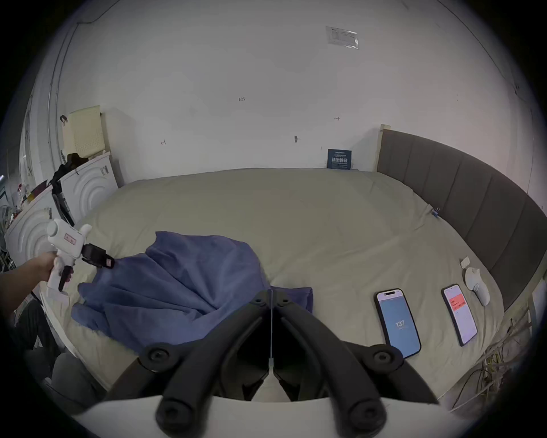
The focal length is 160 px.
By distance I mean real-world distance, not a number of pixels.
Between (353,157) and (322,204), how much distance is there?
0.708m

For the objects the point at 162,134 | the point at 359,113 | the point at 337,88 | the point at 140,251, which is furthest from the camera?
the point at 162,134

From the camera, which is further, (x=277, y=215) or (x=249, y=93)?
(x=249, y=93)

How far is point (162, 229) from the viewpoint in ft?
1.513

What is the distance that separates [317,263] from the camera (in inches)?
13.58

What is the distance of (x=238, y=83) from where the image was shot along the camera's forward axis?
76.5 cm

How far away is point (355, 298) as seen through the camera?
0.265m

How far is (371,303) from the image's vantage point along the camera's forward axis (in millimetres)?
250

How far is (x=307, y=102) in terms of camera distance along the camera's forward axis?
2.733 feet

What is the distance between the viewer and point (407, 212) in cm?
46.7

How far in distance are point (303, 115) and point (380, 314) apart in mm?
1061

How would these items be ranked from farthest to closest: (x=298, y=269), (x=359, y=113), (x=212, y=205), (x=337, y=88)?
(x=359, y=113)
(x=337, y=88)
(x=212, y=205)
(x=298, y=269)

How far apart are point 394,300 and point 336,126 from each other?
1039 millimetres

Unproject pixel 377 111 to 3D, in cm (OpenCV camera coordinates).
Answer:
(72.0, -75.0, 80.9)

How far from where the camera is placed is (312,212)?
522mm

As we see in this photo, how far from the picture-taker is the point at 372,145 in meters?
0.948

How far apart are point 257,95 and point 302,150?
47.2 cm

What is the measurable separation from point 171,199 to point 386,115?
4.743 ft

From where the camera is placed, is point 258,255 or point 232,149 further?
point 232,149

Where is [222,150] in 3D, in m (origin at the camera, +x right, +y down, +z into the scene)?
(-0.348, -0.472, 1.009)

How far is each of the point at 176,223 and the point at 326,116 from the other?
1.029 metres

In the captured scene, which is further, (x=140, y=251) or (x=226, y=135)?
(x=226, y=135)

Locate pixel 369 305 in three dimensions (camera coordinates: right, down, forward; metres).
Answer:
(0.183, 0.166, 0.247)
